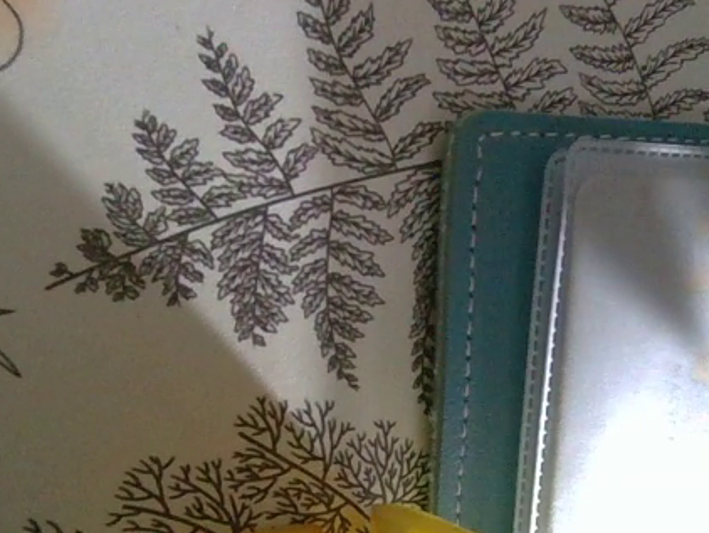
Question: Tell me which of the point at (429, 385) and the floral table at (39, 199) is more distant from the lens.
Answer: the point at (429, 385)

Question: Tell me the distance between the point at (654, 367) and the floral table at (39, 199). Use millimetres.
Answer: about 87 millimetres

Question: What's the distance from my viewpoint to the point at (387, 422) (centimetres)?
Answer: about 9.2 centimetres

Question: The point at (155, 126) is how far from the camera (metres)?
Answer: about 0.075 metres

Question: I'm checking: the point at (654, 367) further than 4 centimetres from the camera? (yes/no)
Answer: yes

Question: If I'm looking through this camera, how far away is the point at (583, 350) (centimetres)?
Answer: about 9.4 centimetres

